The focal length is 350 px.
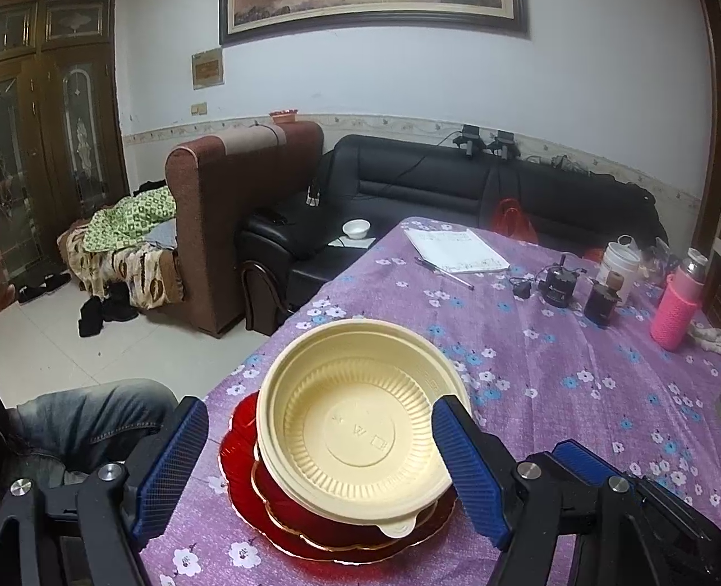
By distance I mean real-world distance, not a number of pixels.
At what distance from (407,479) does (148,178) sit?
3327 millimetres

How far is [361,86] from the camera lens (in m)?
1.70

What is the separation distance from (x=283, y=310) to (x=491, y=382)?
1.22 meters

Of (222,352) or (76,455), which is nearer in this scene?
(76,455)

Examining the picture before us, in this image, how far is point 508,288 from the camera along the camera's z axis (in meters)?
0.59

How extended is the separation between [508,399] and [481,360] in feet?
0.23

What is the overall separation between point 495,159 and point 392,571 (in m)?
1.71

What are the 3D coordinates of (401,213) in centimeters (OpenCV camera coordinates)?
(19.9, -37.6, 161.3)

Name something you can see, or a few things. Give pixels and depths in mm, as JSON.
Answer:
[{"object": "purple flowered cloth", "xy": [588, 388], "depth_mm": 374}, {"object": "round cream plastic bowl", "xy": [358, 427], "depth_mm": 248}]

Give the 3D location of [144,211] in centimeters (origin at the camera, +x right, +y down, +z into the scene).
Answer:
(-118.6, -46.9, 162.0)

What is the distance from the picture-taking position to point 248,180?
4.573ft

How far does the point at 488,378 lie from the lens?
1.298 ft

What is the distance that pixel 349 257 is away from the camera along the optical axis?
4.808ft

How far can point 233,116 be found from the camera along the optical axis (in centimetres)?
206.0

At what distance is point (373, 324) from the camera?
25.8 cm

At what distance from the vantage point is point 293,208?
156.8cm

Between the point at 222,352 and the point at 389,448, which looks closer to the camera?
the point at 389,448
